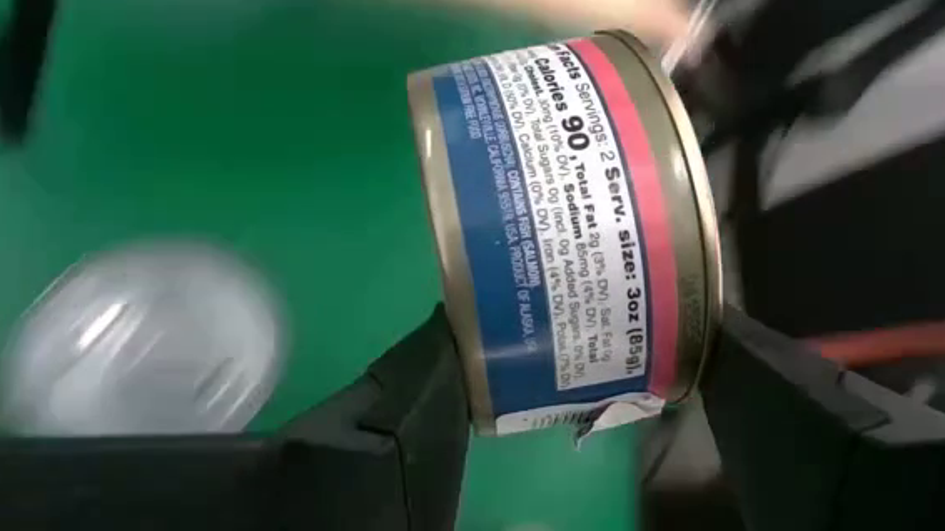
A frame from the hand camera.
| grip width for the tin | 43 millimeters |
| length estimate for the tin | 70 millimeters |
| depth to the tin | 82 millimeters |
